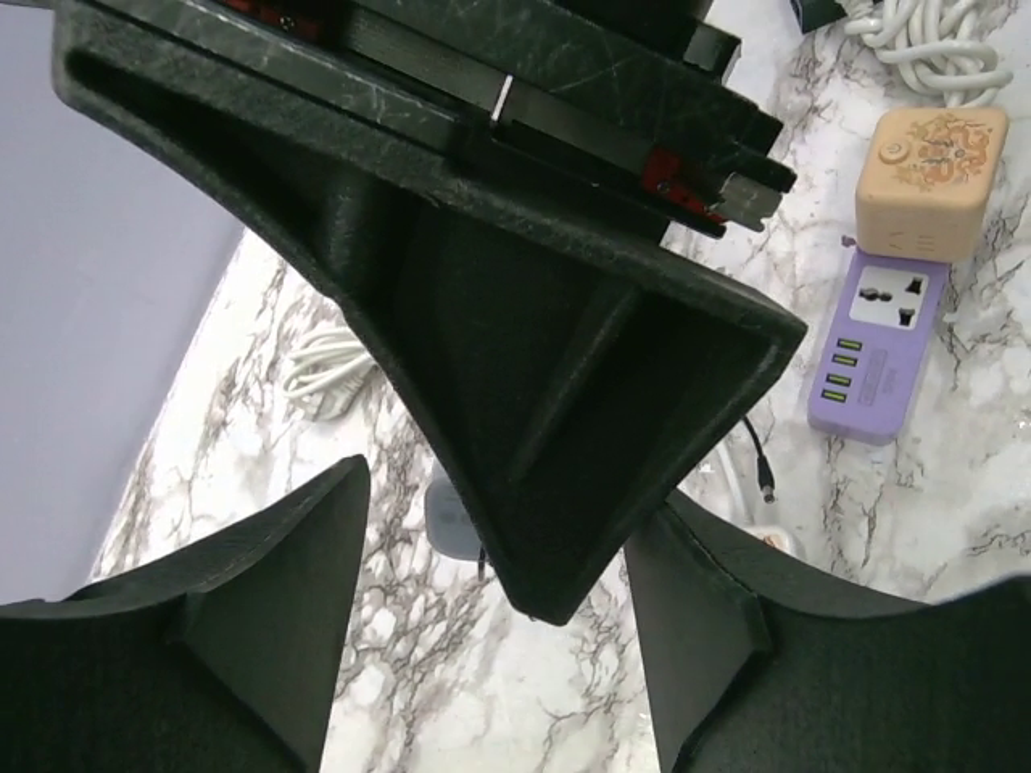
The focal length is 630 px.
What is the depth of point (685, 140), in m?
0.083
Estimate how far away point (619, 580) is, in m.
0.408
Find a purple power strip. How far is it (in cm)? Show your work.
Location: (881, 329)
Edges: (848, 437), (903, 259)
Apparent size = sqrt((903 - 848)^2 + (437 - 259)^2) = 186 px
True size ≈ 10.7 cm
Depth = focal length * true size / apparent size = 630 * 10.7 / 186 = 36.2 cm
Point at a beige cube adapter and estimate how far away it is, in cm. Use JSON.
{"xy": [931, 161], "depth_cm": 30.5}
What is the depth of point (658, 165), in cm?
9.1
